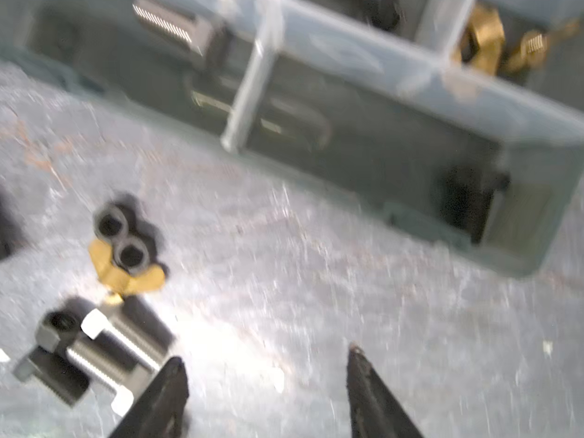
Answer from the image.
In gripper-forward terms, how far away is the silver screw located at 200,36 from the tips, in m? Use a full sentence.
For the fingertips to be even with the silver screw located at 200,36, the arm must advance 0.123m.

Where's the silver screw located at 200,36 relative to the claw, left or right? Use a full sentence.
The lateral correction needed for the silver screw located at 200,36 is to the left.

